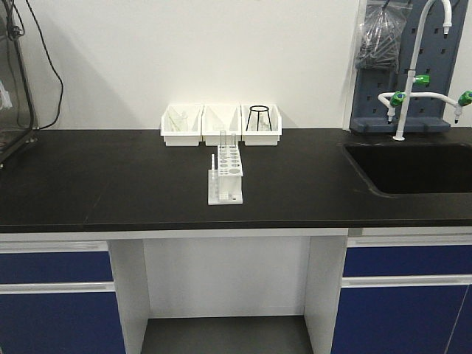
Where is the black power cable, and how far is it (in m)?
(33, 15), 1.411 m
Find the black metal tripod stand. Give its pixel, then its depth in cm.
(255, 108), 157.3 cm
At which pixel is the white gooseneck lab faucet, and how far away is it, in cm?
(394, 98), 124.8 cm
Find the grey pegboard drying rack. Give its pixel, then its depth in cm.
(437, 52), 146.2 cm
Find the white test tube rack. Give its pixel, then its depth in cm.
(225, 183), 105.3 cm
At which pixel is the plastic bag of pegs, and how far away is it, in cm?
(382, 23), 143.8 cm
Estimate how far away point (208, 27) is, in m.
1.46
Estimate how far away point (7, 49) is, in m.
1.46
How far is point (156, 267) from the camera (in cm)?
147.6
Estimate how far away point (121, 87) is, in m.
1.56
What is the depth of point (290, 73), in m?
1.53
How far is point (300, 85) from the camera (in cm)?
155.1
